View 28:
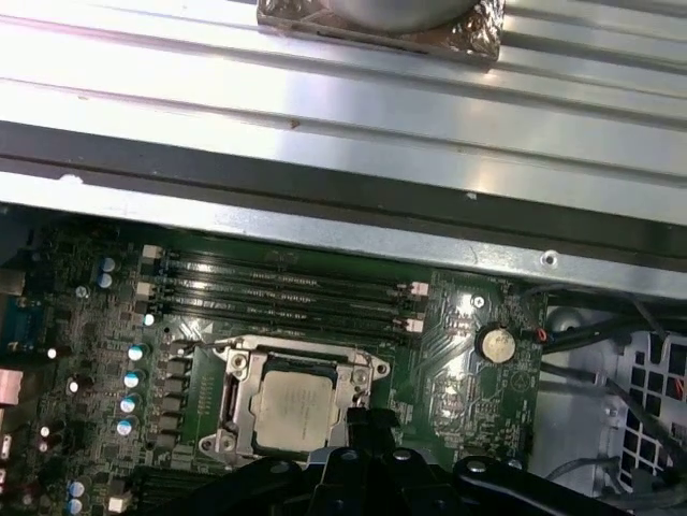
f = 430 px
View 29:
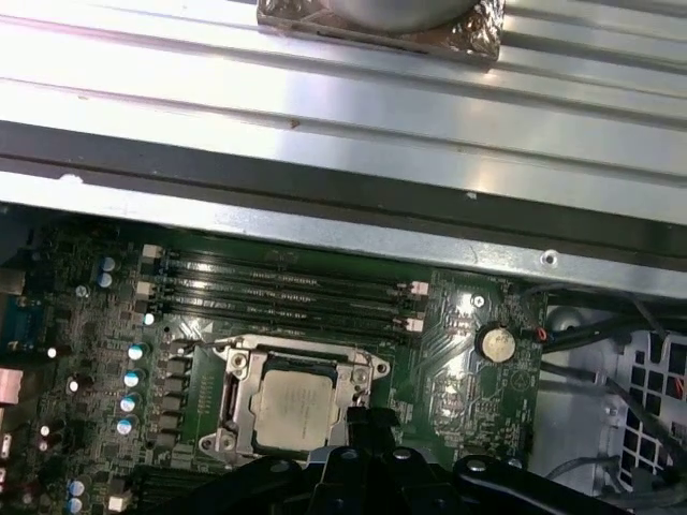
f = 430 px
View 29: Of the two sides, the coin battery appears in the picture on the right.
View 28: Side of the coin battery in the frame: right.
